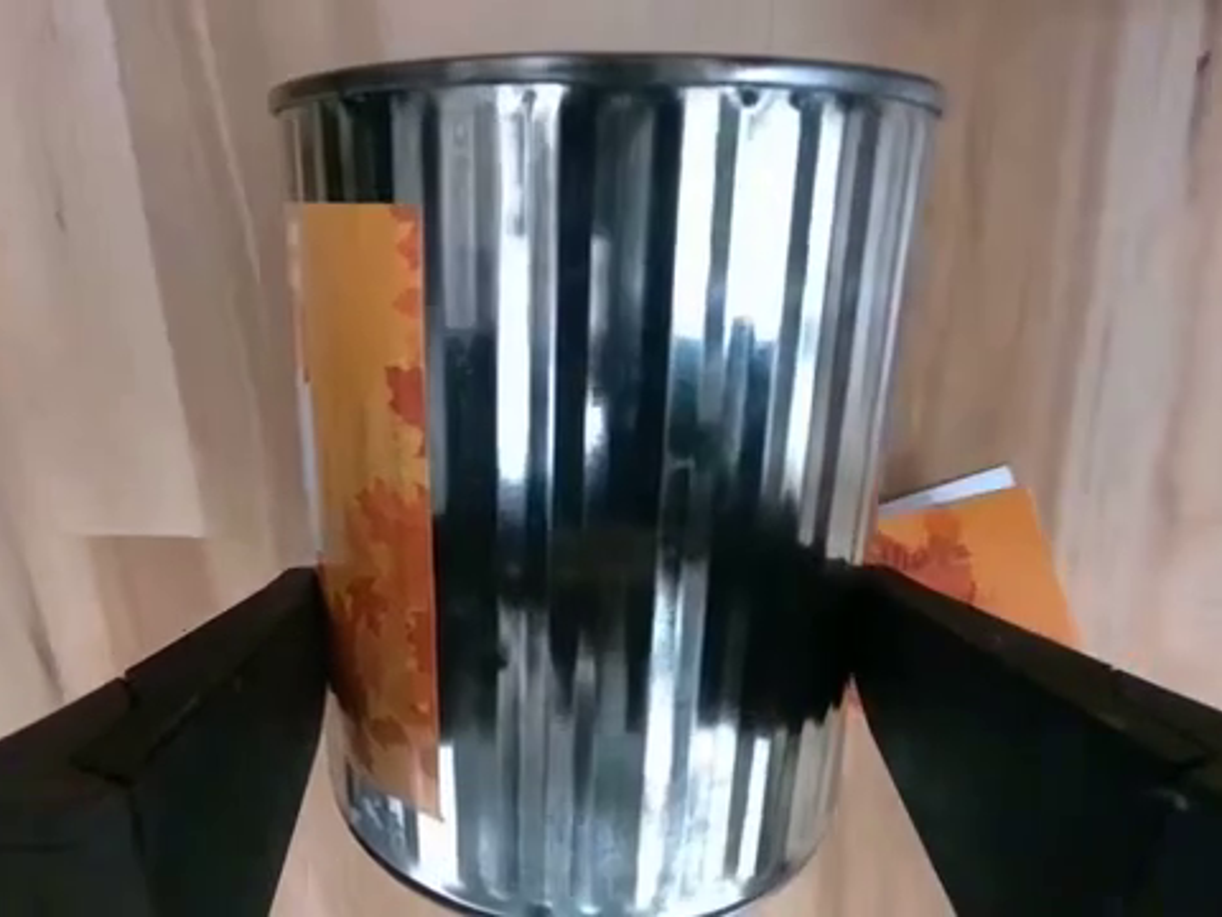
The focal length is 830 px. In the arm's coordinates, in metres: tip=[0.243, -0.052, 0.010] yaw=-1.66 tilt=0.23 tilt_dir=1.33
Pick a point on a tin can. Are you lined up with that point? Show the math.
Tin can: at (604, 459)
Going straight down, the gripper lands at: (608, 600)
Error right in the picture: about 0.002 m
Error up in the picture: about 0.028 m
Picture right, in the arm's axes = (cos(yaw), sin(yaw)) = (cos(-1.66), sin(-1.66)) = (-0.089, -0.996)
Picture up, in the arm's axes = (-sin(yaw), cos(yaw)) = (0.996, -0.089)
Move = error right * picture right + error up * picture up = 0.002 * (-0.089, -0.996) + 0.028 * (0.996, -0.089) = (0.028, -0.004) m
New position = tip + move = (0.243, -0.052) + (0.028, -0.004) = (0.271, -0.056) m
Distance to move = sqrt(0.028^2 + (-0.004)^2) = 0.028 m
Lined up (within 0.02 m)? 0.028 >= 0.02, so no
